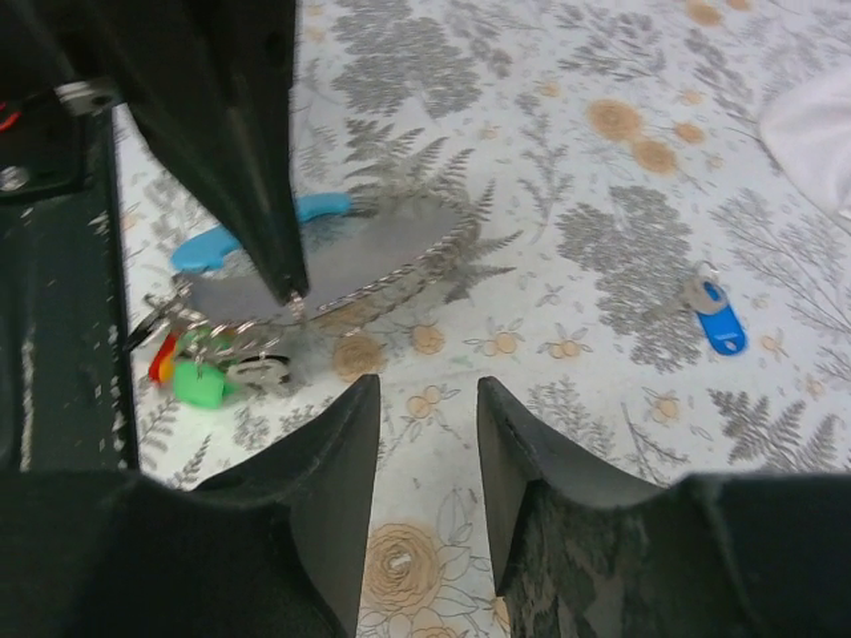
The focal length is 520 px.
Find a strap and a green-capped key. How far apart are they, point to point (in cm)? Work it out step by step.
Strap: pixel (213, 247), depth ≈ 24.4 cm
Green-capped key: pixel (200, 386), depth ≈ 24.4 cm
Difference in the image plane ≈ 6.5 cm
Depth difference = 24.4 − 24.4 = 0.0 cm
Straight-line distance = √(difference in the image plane² + depth difference²) = √(6.5² + 0.0²) = 6.5 cm
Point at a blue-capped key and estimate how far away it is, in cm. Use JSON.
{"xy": [717, 319], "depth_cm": 30.1}
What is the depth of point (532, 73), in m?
0.385
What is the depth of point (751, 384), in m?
0.288
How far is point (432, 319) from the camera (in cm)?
29.3
